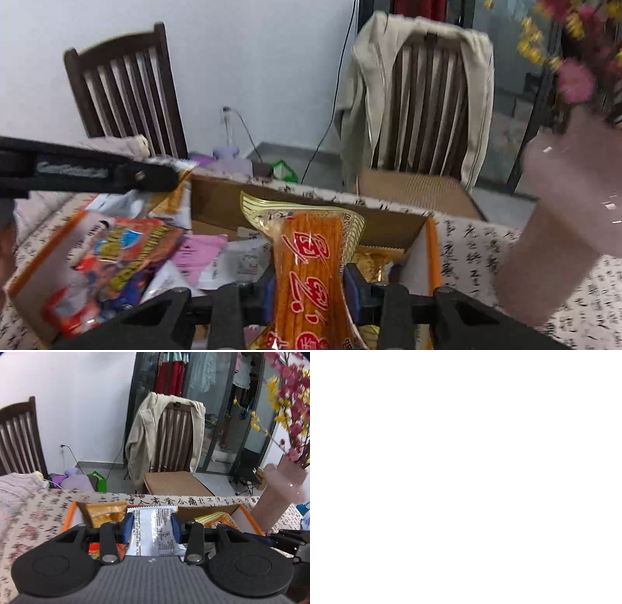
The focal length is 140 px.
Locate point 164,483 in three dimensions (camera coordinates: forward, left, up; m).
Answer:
(0.884, -0.073, -0.019)

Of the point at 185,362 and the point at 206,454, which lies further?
the point at 206,454

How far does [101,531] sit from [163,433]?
0.909m

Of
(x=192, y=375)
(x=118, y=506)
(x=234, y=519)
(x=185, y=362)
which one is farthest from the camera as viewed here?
(x=192, y=375)

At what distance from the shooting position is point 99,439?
4.721 ft

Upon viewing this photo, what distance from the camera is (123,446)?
153.8cm

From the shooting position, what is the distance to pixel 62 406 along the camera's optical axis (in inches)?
36.56

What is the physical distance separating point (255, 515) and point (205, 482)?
1.541 meters

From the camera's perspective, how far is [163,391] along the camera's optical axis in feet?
2.978

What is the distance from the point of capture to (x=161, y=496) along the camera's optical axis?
352mm

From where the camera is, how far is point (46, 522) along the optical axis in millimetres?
223

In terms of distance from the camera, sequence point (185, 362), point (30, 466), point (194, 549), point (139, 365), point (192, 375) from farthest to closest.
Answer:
point (192, 375)
point (139, 365)
point (185, 362)
point (30, 466)
point (194, 549)

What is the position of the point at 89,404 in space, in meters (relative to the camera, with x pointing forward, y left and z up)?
(1.204, 0.631, 0.765)

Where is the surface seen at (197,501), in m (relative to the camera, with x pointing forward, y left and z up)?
(0.359, -0.117, -0.053)

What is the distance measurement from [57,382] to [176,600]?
1.297 m

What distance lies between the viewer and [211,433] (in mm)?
1811

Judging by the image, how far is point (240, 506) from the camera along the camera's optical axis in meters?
0.259

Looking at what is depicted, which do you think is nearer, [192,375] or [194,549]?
[194,549]

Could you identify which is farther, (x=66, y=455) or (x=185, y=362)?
(x=66, y=455)

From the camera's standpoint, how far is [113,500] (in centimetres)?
31.5

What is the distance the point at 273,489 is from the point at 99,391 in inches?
59.51

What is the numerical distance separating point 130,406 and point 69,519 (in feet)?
4.547

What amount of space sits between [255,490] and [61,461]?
2.536 meters
